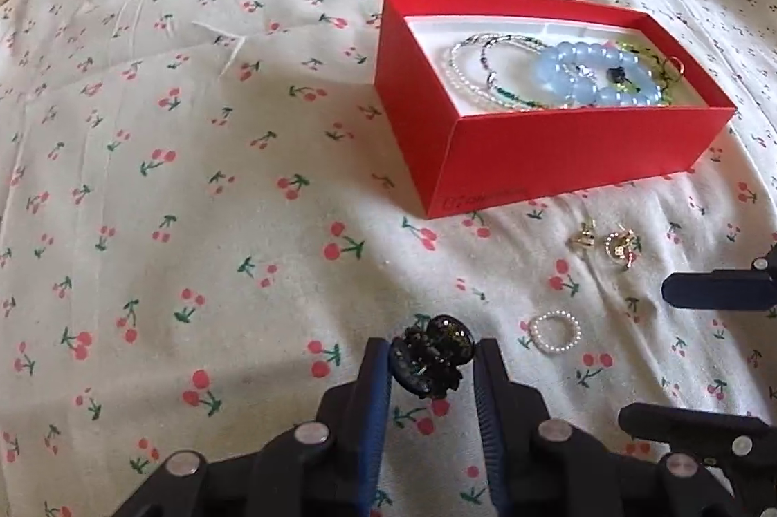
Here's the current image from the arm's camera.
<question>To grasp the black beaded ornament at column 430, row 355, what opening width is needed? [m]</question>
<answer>0.025m</answer>
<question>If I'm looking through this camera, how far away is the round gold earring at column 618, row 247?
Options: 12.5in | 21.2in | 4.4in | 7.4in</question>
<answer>7.4in</answer>
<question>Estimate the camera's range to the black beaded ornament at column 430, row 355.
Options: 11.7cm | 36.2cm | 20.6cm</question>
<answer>11.7cm</answer>
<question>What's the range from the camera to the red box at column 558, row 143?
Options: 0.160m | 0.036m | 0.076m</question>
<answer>0.160m</answer>
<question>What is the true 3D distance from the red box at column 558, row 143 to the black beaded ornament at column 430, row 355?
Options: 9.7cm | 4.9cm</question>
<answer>9.7cm</answer>
